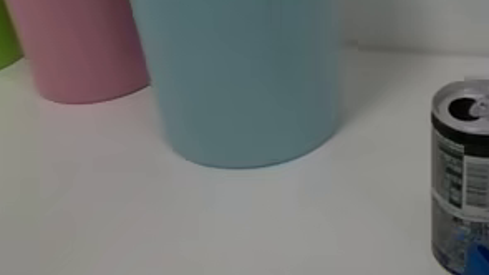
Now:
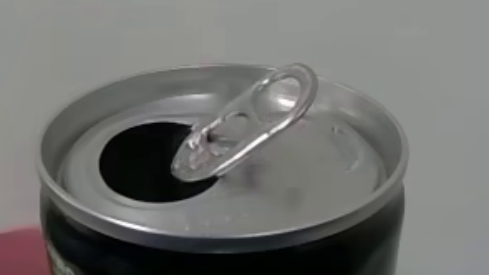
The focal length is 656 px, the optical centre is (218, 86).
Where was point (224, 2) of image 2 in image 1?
out of view
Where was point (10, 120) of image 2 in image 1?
out of view
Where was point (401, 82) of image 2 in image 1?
out of view
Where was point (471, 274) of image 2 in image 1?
out of view
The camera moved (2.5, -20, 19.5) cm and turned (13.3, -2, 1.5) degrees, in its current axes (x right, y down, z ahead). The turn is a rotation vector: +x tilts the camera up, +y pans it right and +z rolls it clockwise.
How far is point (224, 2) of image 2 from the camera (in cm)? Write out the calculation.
Match in image 1: out of view, so can't triangulate
Estimated depth: about 36.8 cm
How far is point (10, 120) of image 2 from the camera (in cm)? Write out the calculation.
Match in image 1: out of view, so can't triangulate
Estimated depth: about 47.8 cm
